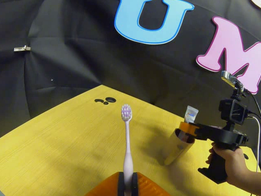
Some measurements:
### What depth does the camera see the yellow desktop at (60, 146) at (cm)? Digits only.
30.6

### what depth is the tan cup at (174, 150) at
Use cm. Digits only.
33.0

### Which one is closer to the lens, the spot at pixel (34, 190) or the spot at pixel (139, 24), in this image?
spot at pixel (34, 190)

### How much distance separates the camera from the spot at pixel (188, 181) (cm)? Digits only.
28.8

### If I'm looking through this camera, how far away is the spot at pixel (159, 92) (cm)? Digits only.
65.4

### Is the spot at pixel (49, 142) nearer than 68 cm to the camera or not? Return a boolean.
True

